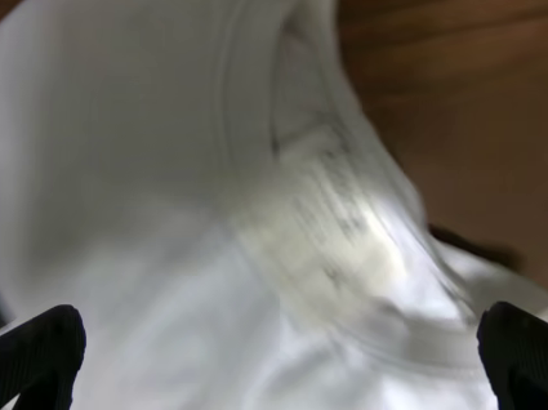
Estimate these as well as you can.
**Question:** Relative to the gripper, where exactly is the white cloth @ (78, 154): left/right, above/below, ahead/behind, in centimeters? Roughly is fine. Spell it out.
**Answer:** eight centimetres left; one centimetre up; eight centimetres forward

